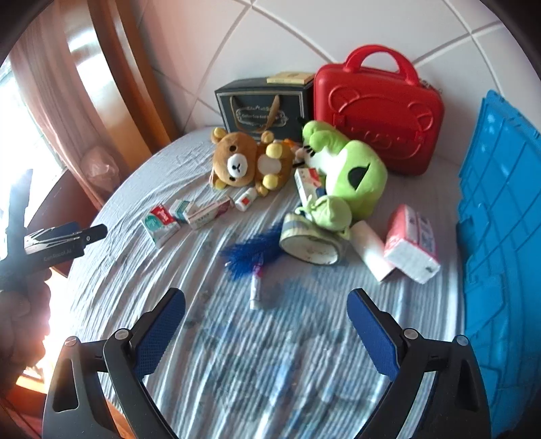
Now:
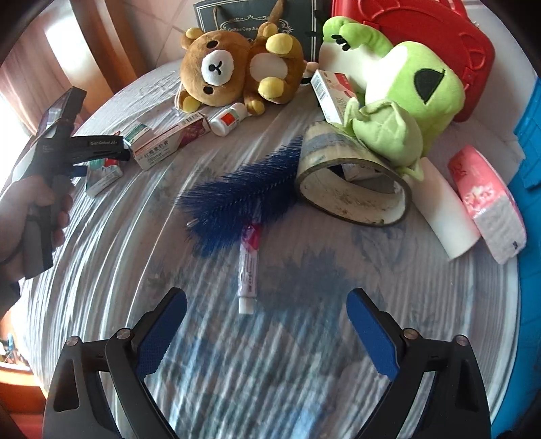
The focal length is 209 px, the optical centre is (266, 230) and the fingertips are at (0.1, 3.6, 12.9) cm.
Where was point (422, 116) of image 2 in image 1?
[355, 197]
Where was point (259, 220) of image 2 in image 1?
[262, 263]
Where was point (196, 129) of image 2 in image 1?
[226, 206]
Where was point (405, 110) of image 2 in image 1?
[341, 198]
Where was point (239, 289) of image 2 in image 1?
[250, 297]
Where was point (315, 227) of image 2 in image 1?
[292, 266]
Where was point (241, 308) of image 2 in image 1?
[251, 306]
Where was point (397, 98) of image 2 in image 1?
[338, 189]
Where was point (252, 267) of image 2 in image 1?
[258, 286]
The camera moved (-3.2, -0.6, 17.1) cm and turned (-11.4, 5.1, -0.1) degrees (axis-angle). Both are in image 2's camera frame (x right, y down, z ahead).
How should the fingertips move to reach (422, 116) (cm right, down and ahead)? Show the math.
Same point in image 1: (355, 197)
Lens distortion: too large to triangulate
Depth by eye ~ 13.0 cm
Right of the camera ~ 14.4 cm
Down from the camera ~ -10.6 cm
Offset = (right, down, depth) - fingertips = (14.4, -10.6, 13.0) - (0.1, 3.6, 12.9) = (14.3, -14.2, 0.1) cm
Between the fingers? no
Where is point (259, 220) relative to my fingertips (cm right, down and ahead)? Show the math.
Same point in image 1: (262, 263)
Lens distortion: small
Corrected for the turn = (262, 263) rotated by (11.4, -5.1, 0.1) degrees = (243, 221)
Parallax in x = 243 - 259 = -16 px
Pixels from centre = 243 - 266 = -23 px
Depth = (focal length * move right - pixels from centre * move ahead) / parallax = (209 * (-3.2) - (-23) * 17.1) / (-16) = (-668.8 - (-393.3)) / (-16) = -275.5 / (-16) = 17.2 cm
Right of the camera = (x - centre x) * depth / focal length = (259 - 266) * 17.2 / 209 = -0.6 cm
Down from the camera = (y - centre y) * depth / focal length = (220 - 230) * 17.2 / 209 = -0.8 cm
Offset = (right, down, depth) - fingertips = (-0.6, -0.8, 17.2) - (0.1, 3.6, 12.9) = (-0.7, -4.4, 4.3) cm
Between the fingers? no
